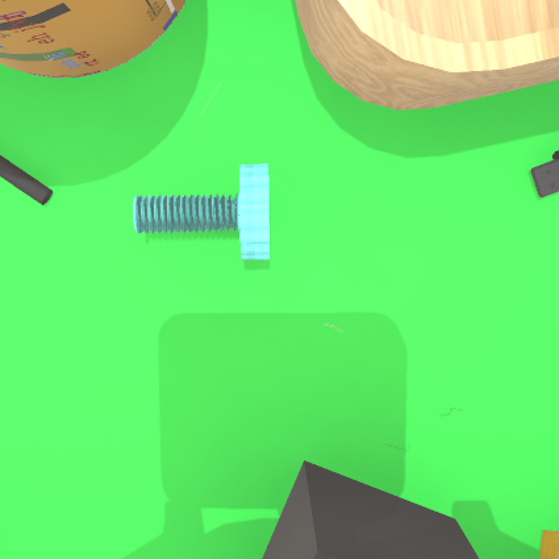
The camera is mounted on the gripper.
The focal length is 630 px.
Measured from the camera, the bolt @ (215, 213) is 0.156 meters away.
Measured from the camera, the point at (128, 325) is 0.174 meters away.
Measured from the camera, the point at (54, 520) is 0.181 meters away.
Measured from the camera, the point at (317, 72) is 0.167 meters away.
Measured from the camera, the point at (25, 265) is 0.171 meters away.
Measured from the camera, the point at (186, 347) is 0.175 meters away.
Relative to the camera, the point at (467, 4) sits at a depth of 0.163 meters.
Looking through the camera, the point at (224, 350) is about 0.176 meters away.
